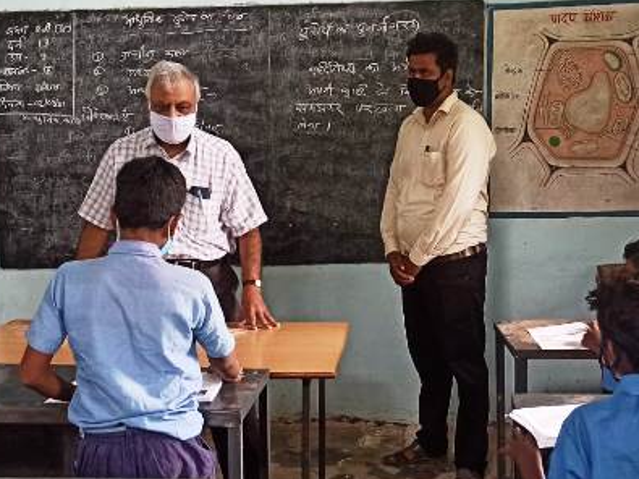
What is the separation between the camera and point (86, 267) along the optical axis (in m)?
2.17

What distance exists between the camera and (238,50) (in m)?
4.46

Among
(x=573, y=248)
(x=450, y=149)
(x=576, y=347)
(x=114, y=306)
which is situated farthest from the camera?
(x=573, y=248)

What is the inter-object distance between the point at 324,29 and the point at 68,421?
2.60m

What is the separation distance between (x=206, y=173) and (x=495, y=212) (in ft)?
5.30

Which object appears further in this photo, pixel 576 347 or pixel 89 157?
pixel 89 157

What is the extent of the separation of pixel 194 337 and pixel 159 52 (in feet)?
8.31

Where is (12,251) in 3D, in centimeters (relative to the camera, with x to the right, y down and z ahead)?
(-146, 6, 467)

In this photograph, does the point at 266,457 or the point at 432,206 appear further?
the point at 432,206

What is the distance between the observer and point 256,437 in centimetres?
302

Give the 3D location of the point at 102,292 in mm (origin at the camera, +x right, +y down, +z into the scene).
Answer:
(-471, 114, 2130)

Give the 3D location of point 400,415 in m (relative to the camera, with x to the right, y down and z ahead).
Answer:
(0.39, 0.84, 4.66)

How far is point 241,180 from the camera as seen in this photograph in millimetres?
3439

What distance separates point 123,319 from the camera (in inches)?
83.9

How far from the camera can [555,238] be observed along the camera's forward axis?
448 cm

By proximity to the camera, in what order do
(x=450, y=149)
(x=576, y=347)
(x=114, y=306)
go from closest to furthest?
(x=114, y=306), (x=576, y=347), (x=450, y=149)

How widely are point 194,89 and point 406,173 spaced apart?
0.94 metres

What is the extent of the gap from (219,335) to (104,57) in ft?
8.52

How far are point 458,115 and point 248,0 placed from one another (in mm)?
1331

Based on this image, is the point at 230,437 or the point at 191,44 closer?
the point at 230,437

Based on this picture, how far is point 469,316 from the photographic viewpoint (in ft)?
12.1

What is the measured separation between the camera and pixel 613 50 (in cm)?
431

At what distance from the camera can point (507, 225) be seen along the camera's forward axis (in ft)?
14.7
